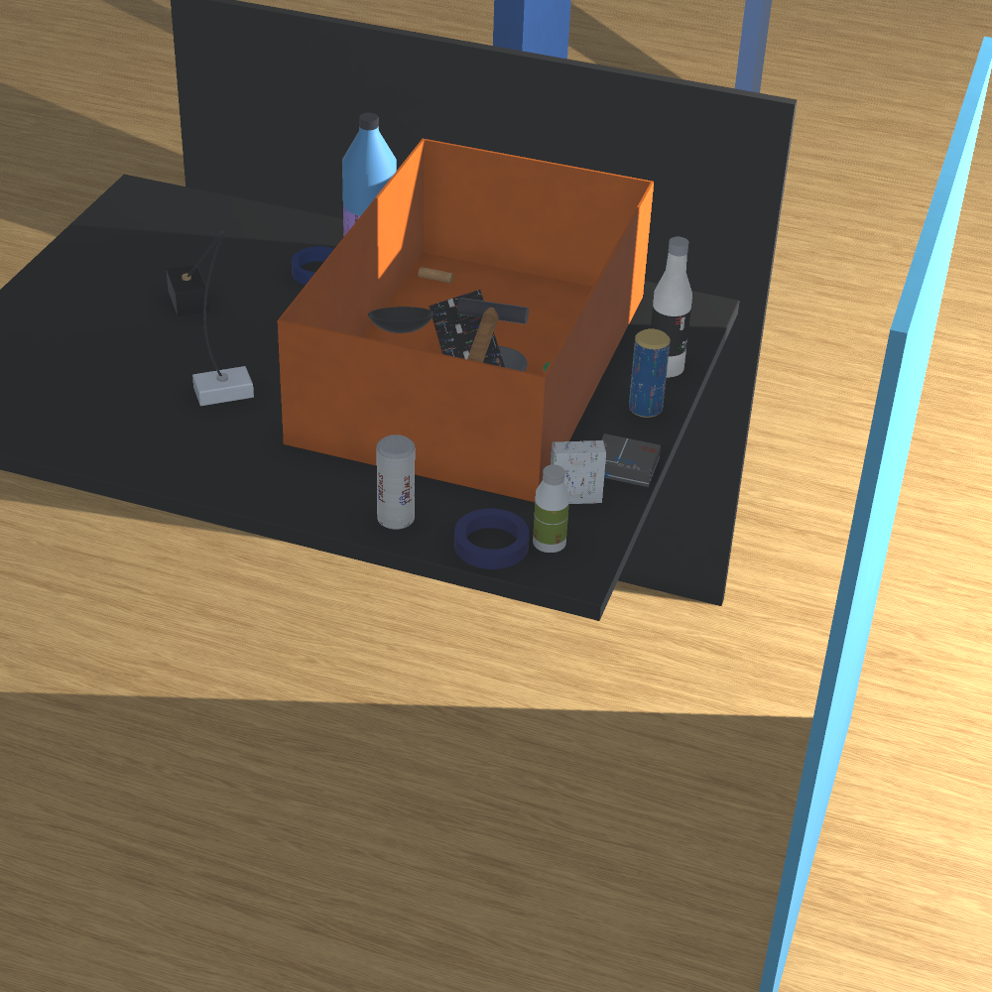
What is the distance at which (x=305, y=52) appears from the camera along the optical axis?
338.8 centimetres

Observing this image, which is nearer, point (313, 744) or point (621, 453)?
point (621, 453)

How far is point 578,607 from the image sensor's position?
2.49 metres

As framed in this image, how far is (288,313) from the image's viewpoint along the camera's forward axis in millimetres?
2626

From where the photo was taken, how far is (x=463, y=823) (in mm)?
3348

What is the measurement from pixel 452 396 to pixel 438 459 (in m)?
0.12

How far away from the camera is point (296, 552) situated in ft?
12.92

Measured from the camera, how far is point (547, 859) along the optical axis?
3.29 metres

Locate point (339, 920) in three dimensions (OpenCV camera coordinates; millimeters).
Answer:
(-271, 736, 3167)

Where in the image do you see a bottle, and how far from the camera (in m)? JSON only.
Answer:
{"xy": [674, 305], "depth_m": 2.827}

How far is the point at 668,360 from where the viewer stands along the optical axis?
2891mm

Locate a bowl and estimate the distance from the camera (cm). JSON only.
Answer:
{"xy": [401, 318], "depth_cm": 293.4}

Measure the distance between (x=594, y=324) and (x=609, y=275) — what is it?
0.280ft

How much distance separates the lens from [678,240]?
9.166 feet

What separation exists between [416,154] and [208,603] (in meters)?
1.20

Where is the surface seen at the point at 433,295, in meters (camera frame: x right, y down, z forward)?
(-0.106, -0.339, 3.075)

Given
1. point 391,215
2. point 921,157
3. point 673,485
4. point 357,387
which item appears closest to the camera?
point 357,387

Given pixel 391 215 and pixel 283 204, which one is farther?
pixel 283 204

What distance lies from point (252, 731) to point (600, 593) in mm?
1231
